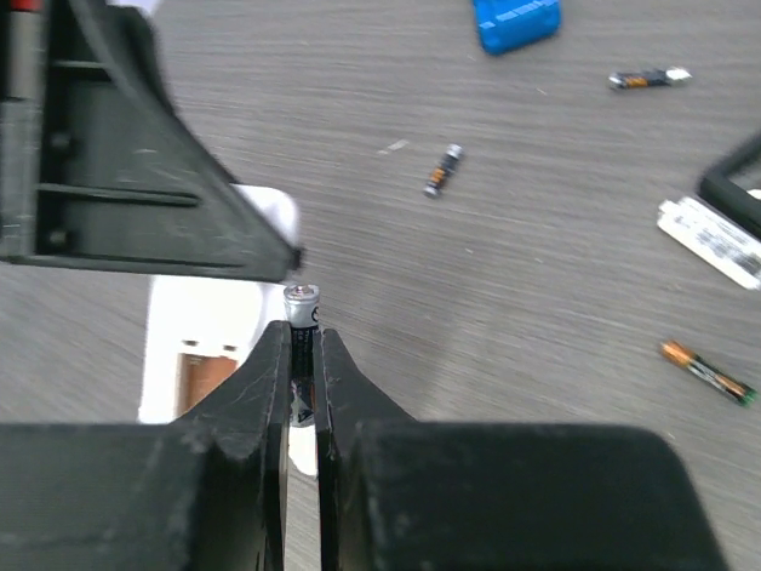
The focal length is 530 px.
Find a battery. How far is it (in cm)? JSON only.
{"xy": [298, 295], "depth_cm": 13.2}
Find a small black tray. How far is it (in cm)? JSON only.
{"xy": [755, 216], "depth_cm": 27.2}
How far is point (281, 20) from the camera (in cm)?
55.1
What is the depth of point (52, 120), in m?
0.158
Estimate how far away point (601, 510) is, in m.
0.031
